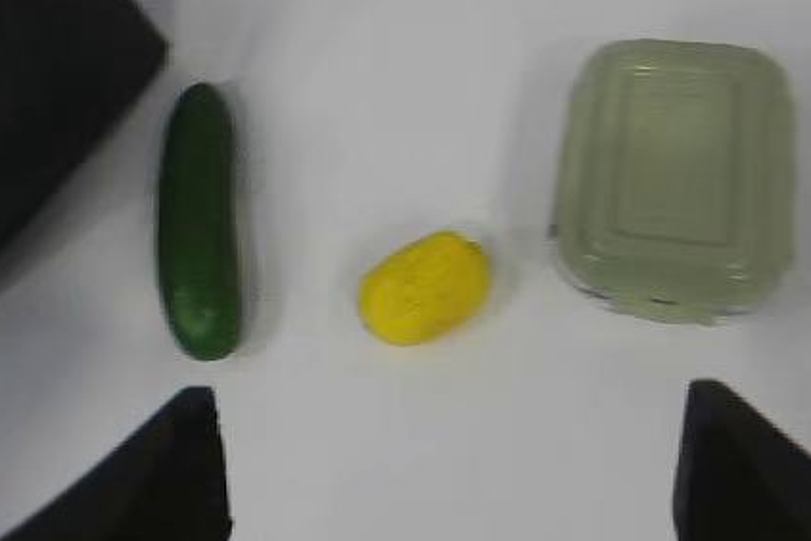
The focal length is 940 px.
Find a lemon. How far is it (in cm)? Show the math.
Position in the image: (426, 288)
Edge pixels: (362, 322), (493, 257)
Apparent span = √((493 - 362)² + (322 - 257)²) = 146 px
True span ≈ 7.2 cm
Depth = focal length × true span / apparent span = 940 × 7.2 / 146 = 46.4 cm
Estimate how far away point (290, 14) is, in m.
0.59
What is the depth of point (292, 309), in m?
0.49
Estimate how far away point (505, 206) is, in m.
0.50
